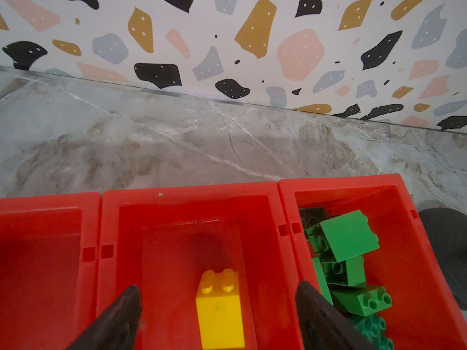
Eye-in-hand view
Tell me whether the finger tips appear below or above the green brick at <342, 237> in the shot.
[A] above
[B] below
[B]

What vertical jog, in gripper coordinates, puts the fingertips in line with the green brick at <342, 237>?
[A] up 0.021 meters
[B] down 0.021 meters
[B]

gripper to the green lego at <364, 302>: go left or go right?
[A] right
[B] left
[A]

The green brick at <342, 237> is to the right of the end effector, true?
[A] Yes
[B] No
[A]

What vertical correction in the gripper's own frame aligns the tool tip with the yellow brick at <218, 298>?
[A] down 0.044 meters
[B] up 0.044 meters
[A]

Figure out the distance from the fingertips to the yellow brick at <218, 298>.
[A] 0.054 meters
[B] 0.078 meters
[A]

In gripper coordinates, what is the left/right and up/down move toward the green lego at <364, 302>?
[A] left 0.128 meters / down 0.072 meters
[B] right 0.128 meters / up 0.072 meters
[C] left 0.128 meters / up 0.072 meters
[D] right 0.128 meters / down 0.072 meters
[D]

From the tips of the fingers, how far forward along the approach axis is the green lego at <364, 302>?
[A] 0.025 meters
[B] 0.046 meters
[B]

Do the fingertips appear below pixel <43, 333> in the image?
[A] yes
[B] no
[B]

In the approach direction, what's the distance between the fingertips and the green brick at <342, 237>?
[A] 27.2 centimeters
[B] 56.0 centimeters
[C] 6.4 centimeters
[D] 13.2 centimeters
[C]

